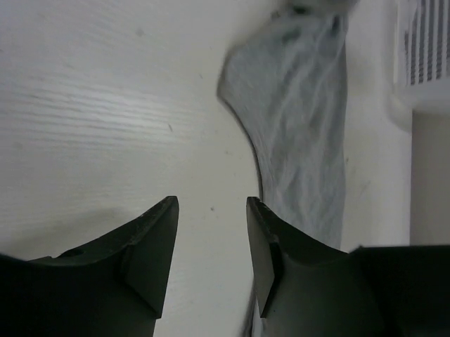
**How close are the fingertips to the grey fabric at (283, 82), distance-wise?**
about 0.191 m

